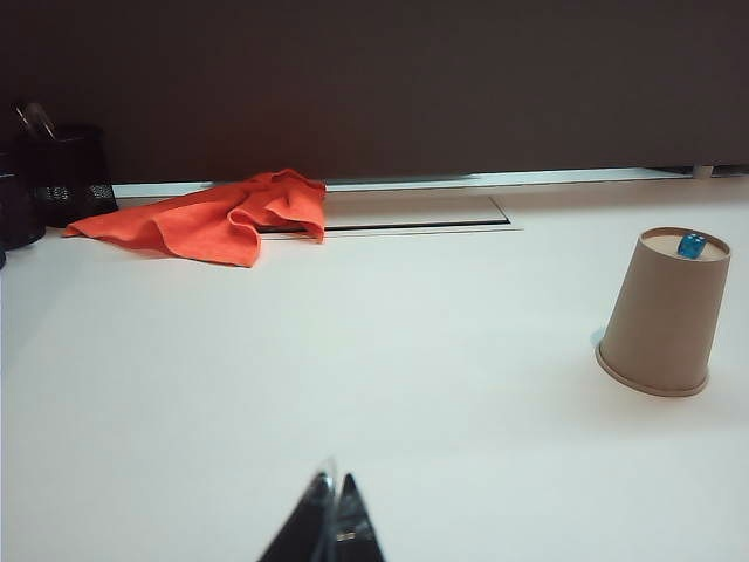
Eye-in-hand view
the cup at pixel (662, 314) longest dimension = 4 inches
range the cup at pixel (662, 314) to the blue die at pixel (693, 247) = 2 inches
larger camera distance the blue die at pixel (693, 247) or the dark pen holder at pixel (66, 172) = the dark pen holder
the cup at pixel (662, 314) depth (from camera) = 13 inches
